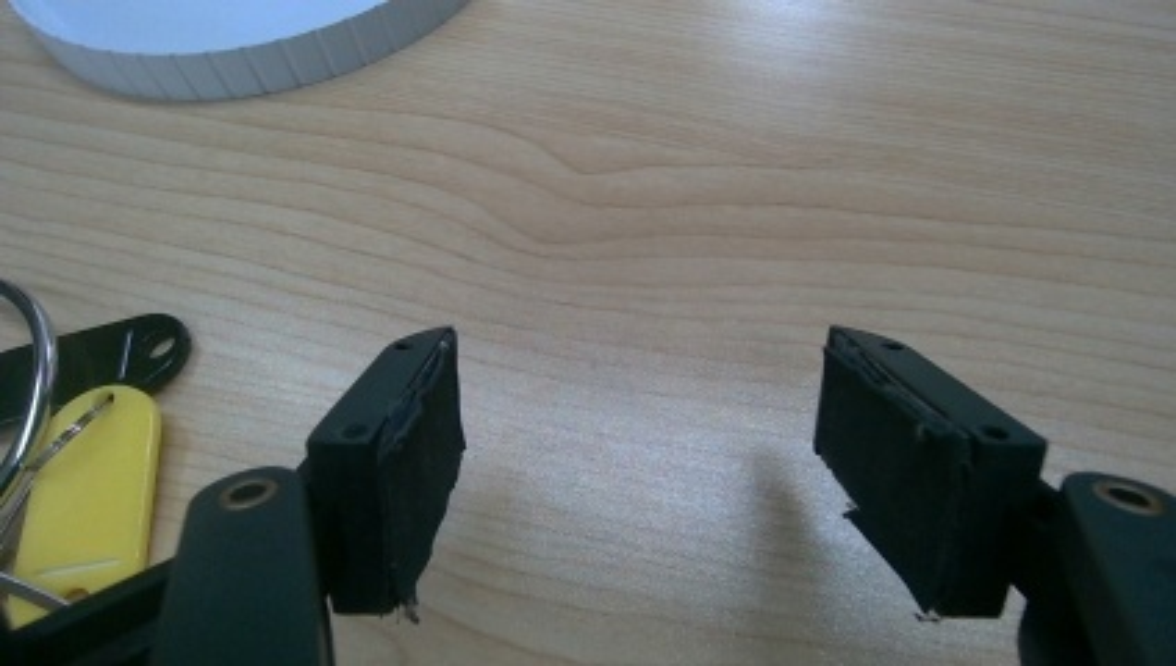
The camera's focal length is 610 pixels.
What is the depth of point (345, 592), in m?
0.062
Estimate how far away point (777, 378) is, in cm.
12.9
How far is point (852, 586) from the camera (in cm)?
10.8
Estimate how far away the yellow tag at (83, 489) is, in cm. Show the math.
Physical size ≈ 2.3 cm
Opposite edges: (36, 479), (150, 504)
Apparent size = sqrt((150 - 36)^2 + (504 - 479)^2) = 117 px
Depth = focal length * physical size / apparent size = 610 * 2.3 / 117 = 12.0 cm
